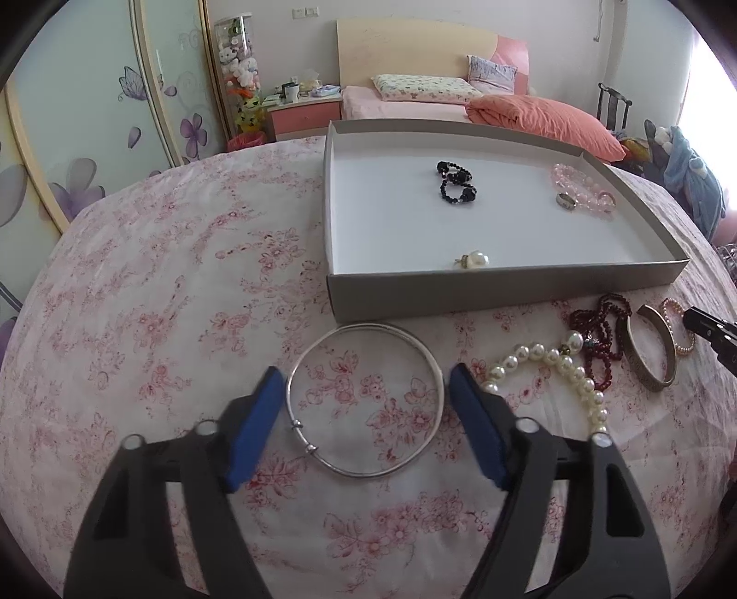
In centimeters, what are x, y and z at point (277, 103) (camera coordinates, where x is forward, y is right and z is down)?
(139.8, -56.2, -124.0)

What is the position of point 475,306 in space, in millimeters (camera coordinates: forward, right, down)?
(138, 55, 3)

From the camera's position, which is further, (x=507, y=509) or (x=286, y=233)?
(x=286, y=233)

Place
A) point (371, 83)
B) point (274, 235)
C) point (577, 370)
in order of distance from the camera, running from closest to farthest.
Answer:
1. point (577, 370)
2. point (274, 235)
3. point (371, 83)

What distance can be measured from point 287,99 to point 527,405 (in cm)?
193.5

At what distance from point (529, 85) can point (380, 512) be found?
9.059 feet

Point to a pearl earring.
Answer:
(475, 261)

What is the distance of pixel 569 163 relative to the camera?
0.259 meters

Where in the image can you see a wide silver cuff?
[652,345]

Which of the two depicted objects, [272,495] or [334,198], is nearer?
[272,495]

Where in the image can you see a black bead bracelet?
(453, 181)

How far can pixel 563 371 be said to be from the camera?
4.56 inches

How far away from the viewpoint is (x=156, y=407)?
0.358 ft

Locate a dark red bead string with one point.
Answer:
(599, 337)

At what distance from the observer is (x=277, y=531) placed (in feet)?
0.264

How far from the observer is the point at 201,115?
1.262 m

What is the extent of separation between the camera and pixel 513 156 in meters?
0.257

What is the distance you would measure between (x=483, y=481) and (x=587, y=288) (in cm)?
12.8

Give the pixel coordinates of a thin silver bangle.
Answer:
(365,399)

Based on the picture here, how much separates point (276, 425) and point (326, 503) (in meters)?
0.040

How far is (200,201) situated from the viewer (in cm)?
21.9

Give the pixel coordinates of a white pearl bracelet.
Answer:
(561, 369)

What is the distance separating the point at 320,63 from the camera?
1.427 metres
